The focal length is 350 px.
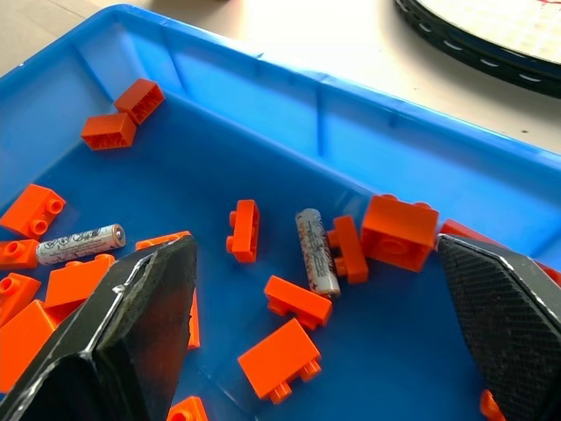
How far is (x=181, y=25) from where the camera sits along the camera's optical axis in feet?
0.66

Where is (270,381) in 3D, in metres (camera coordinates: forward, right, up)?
(0.137, -0.003, -0.068)

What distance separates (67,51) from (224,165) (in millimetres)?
125

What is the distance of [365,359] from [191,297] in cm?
9.7

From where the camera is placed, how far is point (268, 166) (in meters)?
0.21

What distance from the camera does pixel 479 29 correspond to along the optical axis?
236mm

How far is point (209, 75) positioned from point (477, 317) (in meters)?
0.19

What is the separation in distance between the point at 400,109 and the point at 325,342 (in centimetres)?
10.8

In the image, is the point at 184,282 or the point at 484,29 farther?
the point at 484,29

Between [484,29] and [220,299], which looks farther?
[484,29]

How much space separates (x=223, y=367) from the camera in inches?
6.20

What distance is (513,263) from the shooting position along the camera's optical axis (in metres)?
0.07

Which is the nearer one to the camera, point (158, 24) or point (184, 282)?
point (184, 282)

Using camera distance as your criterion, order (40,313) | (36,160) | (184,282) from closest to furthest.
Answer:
(184,282) < (40,313) < (36,160)

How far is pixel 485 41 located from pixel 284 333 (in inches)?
8.59

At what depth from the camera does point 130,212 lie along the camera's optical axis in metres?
0.21

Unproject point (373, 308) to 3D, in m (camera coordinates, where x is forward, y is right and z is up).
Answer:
(0.162, 0.045, -0.046)

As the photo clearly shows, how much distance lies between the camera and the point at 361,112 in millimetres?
157

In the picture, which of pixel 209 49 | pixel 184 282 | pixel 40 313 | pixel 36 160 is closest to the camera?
pixel 184 282

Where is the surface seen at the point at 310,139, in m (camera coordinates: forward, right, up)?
(0.191, 0.018, 0.040)

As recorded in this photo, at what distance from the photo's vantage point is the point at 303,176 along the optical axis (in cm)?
20.1

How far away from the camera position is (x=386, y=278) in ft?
0.55

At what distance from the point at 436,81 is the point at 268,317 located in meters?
0.19
